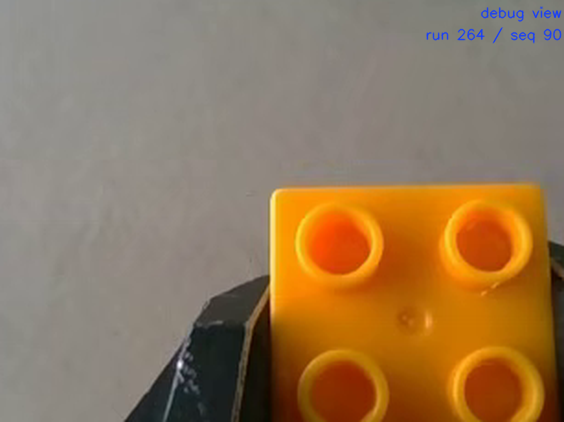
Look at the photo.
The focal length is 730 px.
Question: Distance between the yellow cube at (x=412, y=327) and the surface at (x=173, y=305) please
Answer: ~2.7 inches.

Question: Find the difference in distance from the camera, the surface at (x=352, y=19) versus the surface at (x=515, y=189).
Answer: ~3.3 inches.

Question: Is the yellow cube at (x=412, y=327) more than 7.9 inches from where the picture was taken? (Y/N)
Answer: N.

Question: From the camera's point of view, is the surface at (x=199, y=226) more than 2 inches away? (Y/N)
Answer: Y.

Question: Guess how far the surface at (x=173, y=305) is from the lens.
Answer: ~5.4 inches.

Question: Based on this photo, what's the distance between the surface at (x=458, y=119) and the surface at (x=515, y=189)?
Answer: ~2.9 inches.

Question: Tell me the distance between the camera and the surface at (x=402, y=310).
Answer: ~3.2 inches.

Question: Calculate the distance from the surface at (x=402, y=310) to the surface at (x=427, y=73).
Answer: ~3.5 inches.

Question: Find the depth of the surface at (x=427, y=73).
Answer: ~6.2 inches.

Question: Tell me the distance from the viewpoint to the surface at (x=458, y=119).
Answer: ~6.0 inches.

